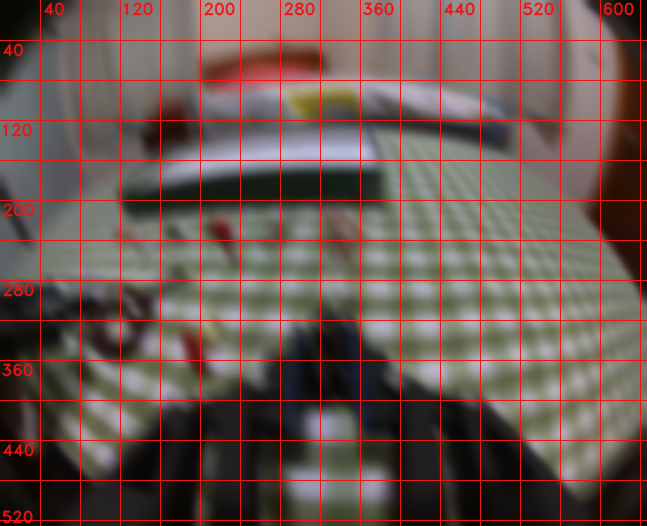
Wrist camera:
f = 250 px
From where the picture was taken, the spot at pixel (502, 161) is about thirty-five centimetres away.
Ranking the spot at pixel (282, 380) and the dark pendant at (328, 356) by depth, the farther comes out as the dark pendant at (328, 356).
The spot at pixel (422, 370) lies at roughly eleven centimetres from the camera.
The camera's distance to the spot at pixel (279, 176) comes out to twenty-one centimetres.
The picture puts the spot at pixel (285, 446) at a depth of nine centimetres.
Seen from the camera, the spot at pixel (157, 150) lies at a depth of one hundred sixty-three centimetres.
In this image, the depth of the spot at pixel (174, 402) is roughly six centimetres.
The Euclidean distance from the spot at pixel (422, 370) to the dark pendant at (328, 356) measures five centimetres.
